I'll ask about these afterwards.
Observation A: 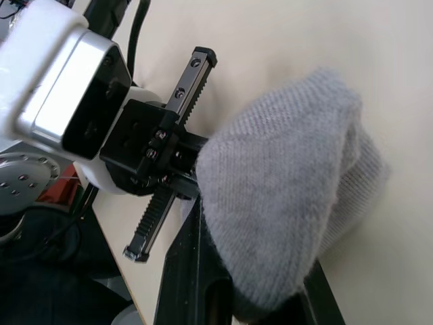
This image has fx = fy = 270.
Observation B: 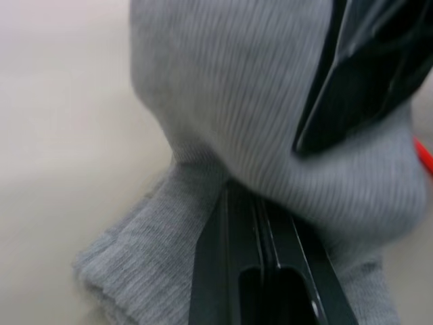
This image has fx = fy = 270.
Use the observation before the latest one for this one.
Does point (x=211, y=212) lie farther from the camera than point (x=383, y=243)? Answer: no
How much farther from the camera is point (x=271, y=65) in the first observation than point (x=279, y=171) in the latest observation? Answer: 12.5 cm
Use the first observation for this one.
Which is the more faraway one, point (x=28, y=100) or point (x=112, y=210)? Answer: point (x=112, y=210)
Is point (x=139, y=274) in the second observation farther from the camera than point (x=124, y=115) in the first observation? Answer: no
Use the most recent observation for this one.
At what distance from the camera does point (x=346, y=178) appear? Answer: about 6.2 cm
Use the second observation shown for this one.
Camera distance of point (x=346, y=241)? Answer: about 6.3 cm
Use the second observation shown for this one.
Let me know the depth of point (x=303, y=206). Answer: about 6.1 cm
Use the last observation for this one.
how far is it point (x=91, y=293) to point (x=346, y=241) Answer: about 6.7 cm
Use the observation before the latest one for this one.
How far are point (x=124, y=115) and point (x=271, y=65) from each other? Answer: about 11.1 cm
